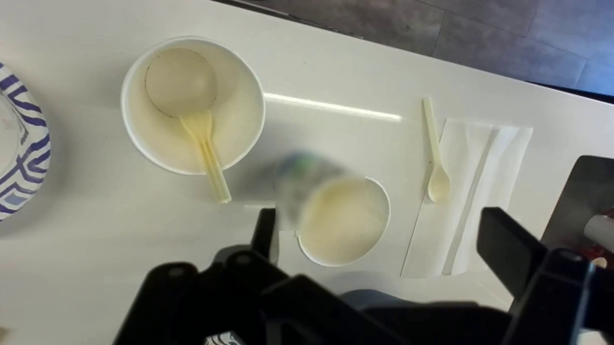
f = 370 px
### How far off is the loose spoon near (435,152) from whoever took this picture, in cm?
46.1 cm

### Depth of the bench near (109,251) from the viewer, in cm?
36.6 cm

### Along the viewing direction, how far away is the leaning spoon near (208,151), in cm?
26.9 cm

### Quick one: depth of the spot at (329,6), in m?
1.196 m

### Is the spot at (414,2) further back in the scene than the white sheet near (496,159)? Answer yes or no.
Yes

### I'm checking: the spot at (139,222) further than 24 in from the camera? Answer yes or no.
No

